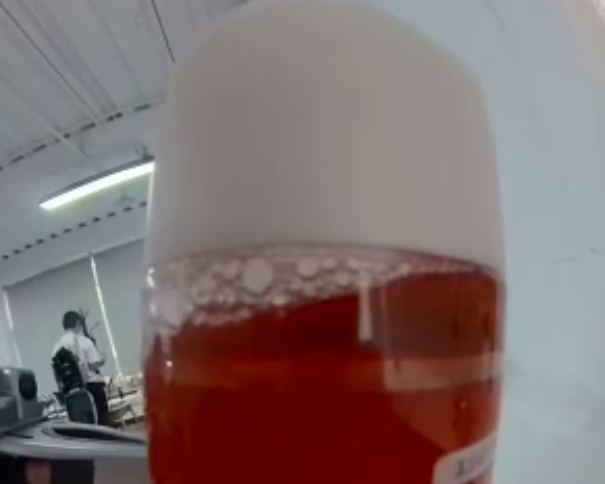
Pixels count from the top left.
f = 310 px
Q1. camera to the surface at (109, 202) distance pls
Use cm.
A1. 354.7 centimeters.

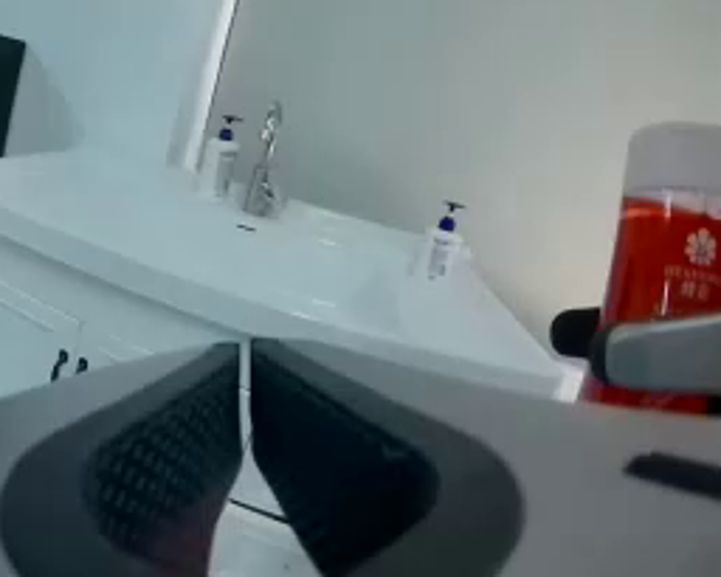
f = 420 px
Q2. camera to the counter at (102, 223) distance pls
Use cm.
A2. 55.5 centimeters.

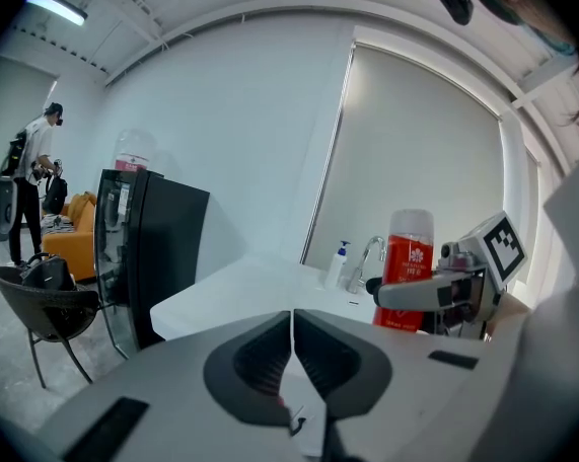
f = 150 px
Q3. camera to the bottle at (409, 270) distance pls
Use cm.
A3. 14.1 centimeters.

